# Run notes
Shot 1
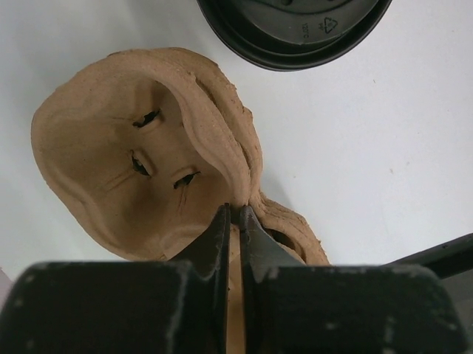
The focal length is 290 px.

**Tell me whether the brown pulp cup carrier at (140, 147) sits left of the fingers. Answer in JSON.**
{"result": true}

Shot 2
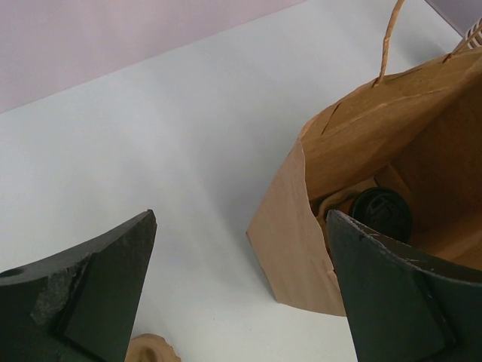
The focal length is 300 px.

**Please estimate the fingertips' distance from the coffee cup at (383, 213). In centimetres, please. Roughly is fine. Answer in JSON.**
{"result_cm": 30}

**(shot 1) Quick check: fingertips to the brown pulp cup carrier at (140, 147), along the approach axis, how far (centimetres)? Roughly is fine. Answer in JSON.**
{"result_cm": 5}

